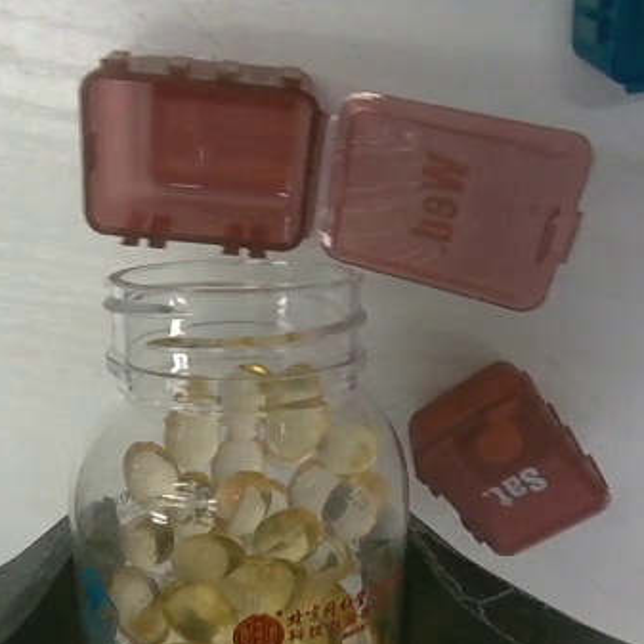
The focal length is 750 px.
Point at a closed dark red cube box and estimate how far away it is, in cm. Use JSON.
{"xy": [507, 457], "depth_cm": 15.2}
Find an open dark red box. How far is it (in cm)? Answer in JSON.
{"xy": [201, 153], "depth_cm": 12.0}
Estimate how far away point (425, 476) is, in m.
0.16
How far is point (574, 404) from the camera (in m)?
0.17
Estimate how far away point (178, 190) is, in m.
0.12
